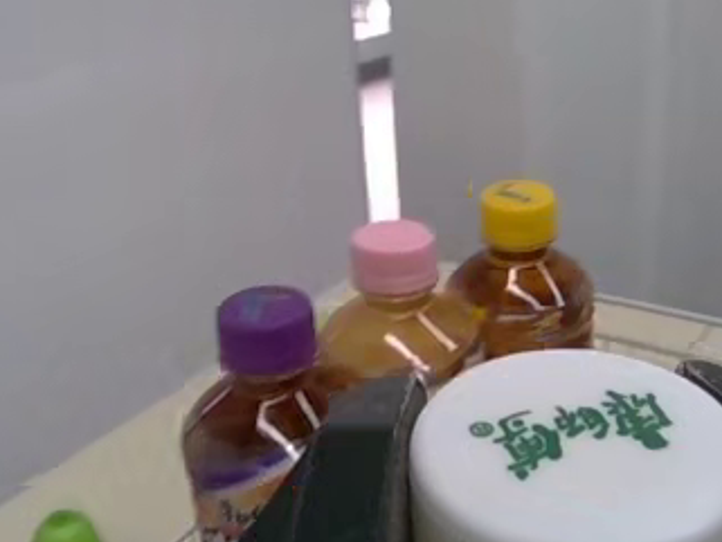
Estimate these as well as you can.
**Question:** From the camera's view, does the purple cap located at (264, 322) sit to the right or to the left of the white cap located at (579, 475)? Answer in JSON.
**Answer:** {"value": "left"}

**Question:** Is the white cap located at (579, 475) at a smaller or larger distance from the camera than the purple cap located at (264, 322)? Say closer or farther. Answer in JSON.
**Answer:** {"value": "closer"}

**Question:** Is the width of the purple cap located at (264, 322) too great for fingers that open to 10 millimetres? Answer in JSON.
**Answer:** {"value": true}

